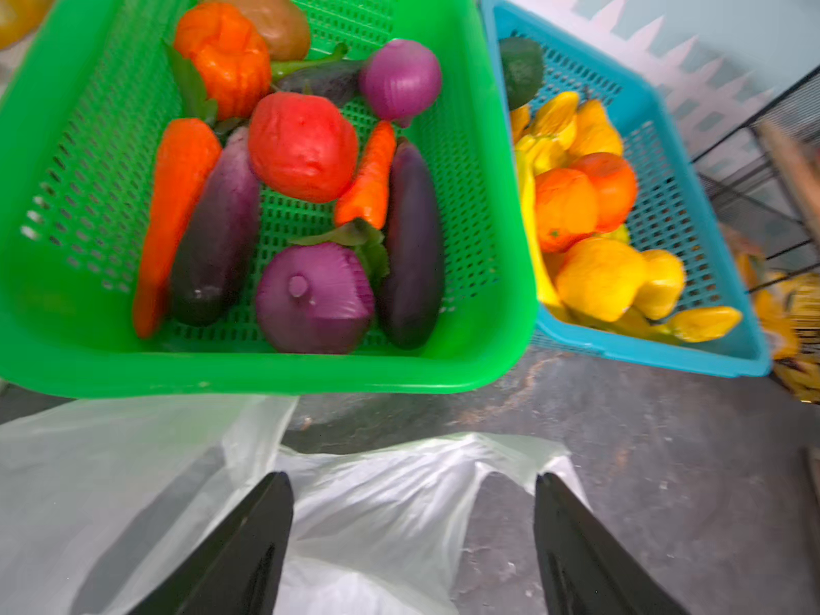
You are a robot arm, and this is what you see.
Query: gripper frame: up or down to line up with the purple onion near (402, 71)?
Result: Up
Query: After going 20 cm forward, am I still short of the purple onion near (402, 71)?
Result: Yes
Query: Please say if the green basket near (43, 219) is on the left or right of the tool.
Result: Left
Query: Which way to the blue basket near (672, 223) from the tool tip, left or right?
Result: Right
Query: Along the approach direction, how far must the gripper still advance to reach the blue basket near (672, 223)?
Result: 30.9 cm
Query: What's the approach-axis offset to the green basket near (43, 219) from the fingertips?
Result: 9.6 cm
